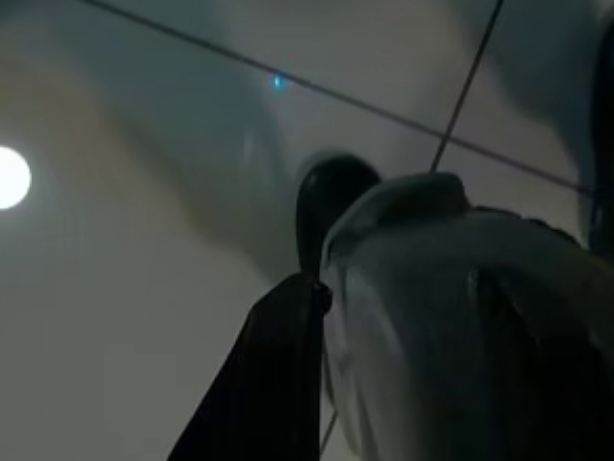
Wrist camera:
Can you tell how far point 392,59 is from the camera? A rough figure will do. 0.59 meters
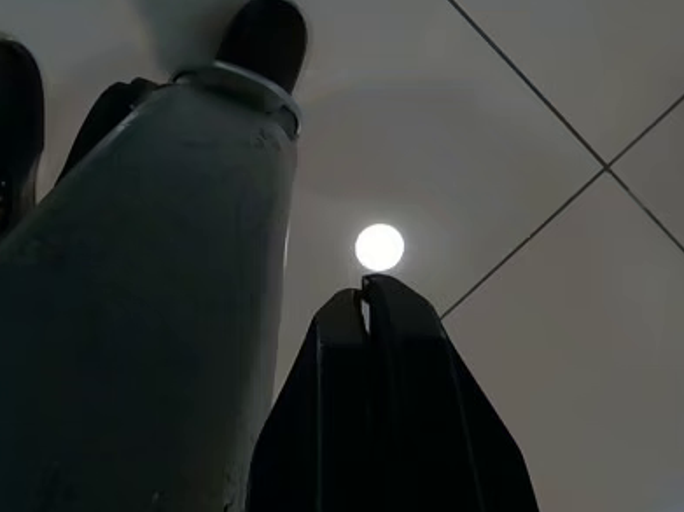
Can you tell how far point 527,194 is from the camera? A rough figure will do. 0.64 meters
